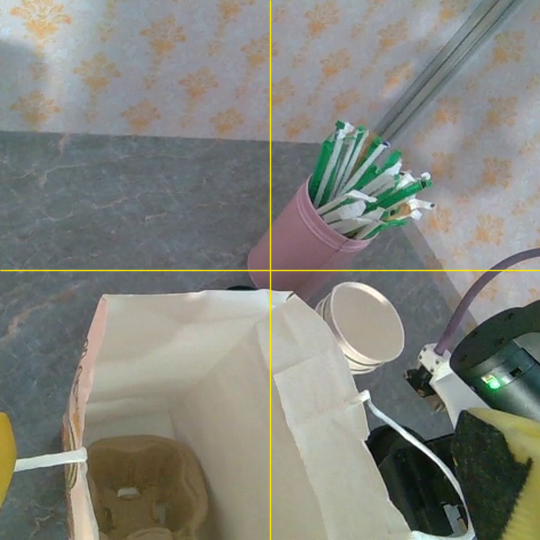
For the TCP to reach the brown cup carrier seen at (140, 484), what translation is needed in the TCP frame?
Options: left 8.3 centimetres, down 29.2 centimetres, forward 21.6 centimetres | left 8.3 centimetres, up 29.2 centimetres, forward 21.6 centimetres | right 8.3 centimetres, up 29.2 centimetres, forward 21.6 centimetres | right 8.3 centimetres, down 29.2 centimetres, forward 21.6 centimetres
left 8.3 centimetres, down 29.2 centimetres, forward 21.6 centimetres
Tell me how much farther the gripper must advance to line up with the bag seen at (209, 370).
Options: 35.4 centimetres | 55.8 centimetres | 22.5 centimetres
22.5 centimetres
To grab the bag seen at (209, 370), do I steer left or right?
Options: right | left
left
